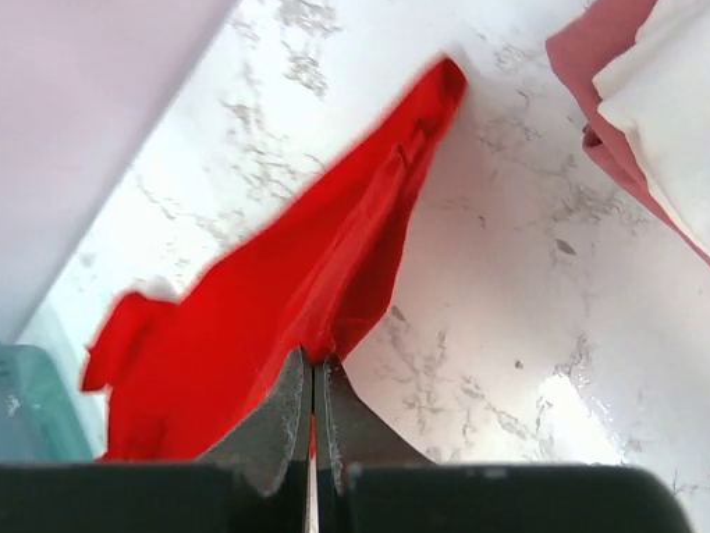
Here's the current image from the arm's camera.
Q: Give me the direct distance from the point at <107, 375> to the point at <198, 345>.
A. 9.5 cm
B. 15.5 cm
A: B
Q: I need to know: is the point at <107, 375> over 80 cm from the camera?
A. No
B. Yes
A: A
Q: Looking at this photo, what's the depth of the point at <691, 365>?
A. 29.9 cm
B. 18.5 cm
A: A
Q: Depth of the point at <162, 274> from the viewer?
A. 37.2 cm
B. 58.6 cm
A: B
